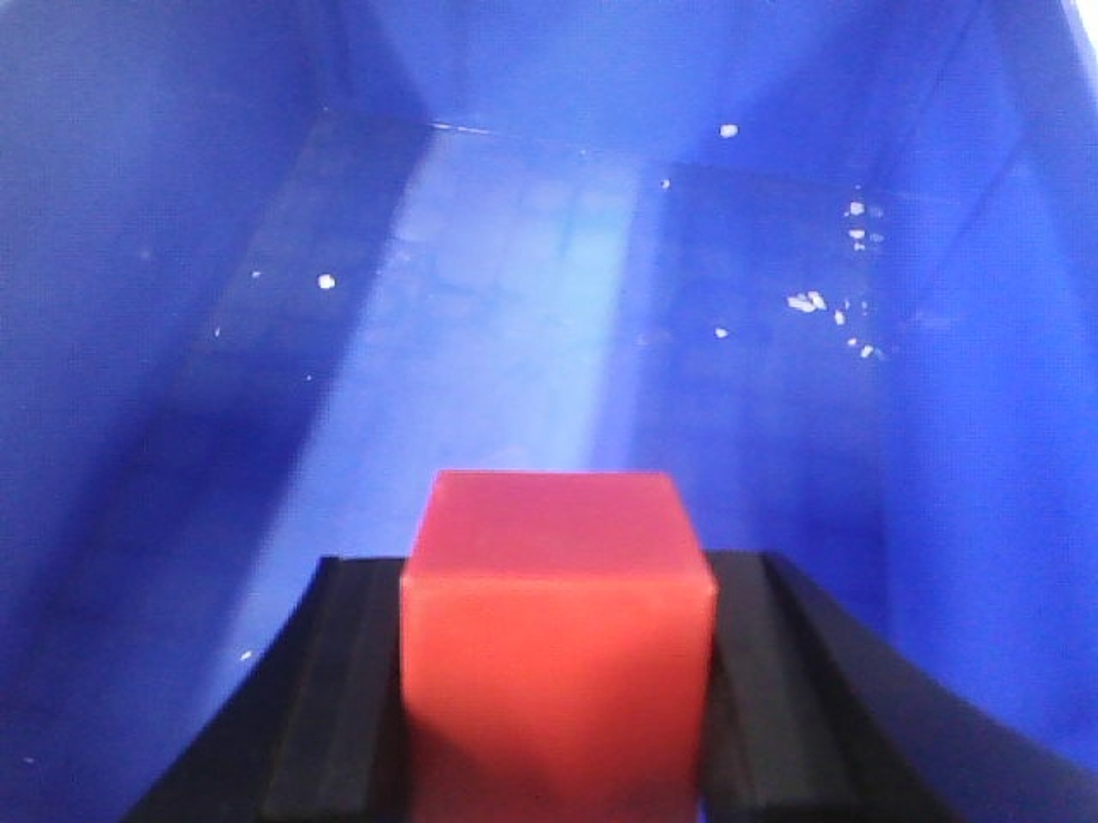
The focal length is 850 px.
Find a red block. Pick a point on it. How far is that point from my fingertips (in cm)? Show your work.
Where the fingertips would meet: at (551, 592), depth ≈ 12.0 cm
Red block: at (558, 592), depth ≈ 8.3 cm
Ahead = object depth - fingertip depth = 8.3 - 12.0 = -3.7 cm
Right of the fingertips ≈ 0.1 cm
Down from the fingertips ≈ -0.9 cm
Total distance = sqrt(ahead^2 + right^2 + down^2) = sqrt((-3.7)^2 + 0.1^2 + (-0.9)^2) = 3.8 cm
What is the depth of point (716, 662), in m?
0.087
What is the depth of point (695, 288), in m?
0.420
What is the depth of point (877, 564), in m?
0.335
